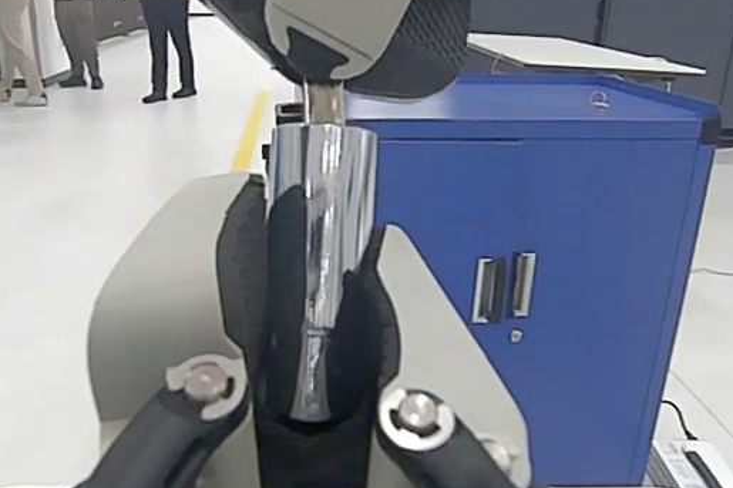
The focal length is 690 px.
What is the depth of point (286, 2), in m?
0.11
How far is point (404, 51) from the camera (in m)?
0.13
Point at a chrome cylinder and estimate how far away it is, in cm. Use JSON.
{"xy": [325, 165], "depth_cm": 11.3}
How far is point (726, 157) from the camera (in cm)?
402.8
